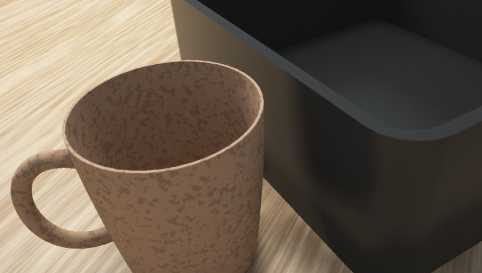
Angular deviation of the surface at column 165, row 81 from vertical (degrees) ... 1
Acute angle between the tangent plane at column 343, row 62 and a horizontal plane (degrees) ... 0
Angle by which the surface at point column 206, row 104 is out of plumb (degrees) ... 4
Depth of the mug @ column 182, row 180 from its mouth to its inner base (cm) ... 10
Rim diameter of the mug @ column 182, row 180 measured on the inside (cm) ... 10
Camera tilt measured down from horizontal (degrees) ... 37
